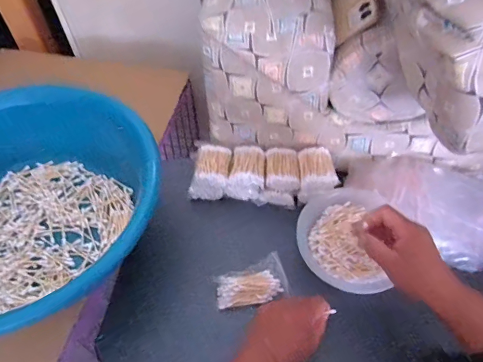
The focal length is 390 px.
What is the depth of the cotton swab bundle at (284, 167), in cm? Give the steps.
Opposite edges: (282, 148), (282, 192)
Physical span ≈ 7.7 cm
Span in pixels = 192 − 148 = 44 px
Depth = focal length × physical span / span in pixels = 390 × 7.7 / 44 = 68.2 cm
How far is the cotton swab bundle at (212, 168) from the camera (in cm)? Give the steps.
Opposite edges: (215, 145), (204, 199)
Physical span ≈ 9.9 cm
Span in pixels = √((215 − 204)² + (199 − 145)²) = 55 px
Depth = focal length × physical span / span in pixels = 390 × 9.9 / 55 = 70.2 cm
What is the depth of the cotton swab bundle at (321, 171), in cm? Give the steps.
Opposite edges: (306, 148), (306, 202)
Physical span ≈ 9.5 cm
Span in pixels = 202 − 148 = 54 px
Depth = focal length × physical span / span in pixels = 390 × 9.5 / 54 = 68.6 cm
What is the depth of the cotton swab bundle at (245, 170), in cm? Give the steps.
Opposite edges: (245, 146), (245, 200)
Physical span ≈ 9.6 cm
Span in pixels = 200 − 146 = 54 px
Depth = focal length × physical span / span in pixels = 390 × 9.6 / 54 = 69.3 cm
